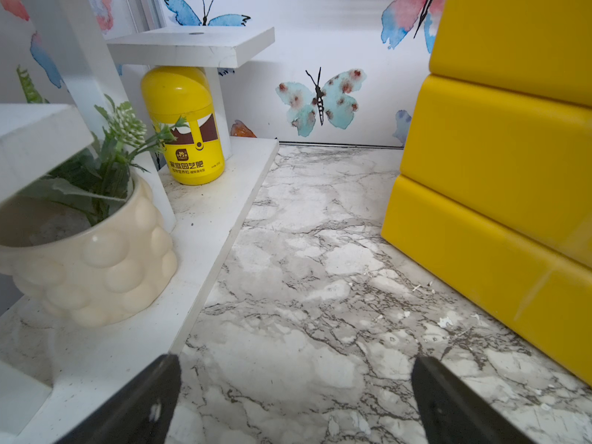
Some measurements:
which closer to hand, the yellow bottle or the cream bobbled plant pot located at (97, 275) - The cream bobbled plant pot
the potted plant from fingertips, gripper axes - 13.1 centimetres left, 1.2 centimetres up and 7.0 centimetres forward
jaw tips to the yellow drawer located at (581, 316) forward along the tool axis - 5.1 centimetres
the yellow drawer located at (581, 316) lateral side vs the fingertips - Right
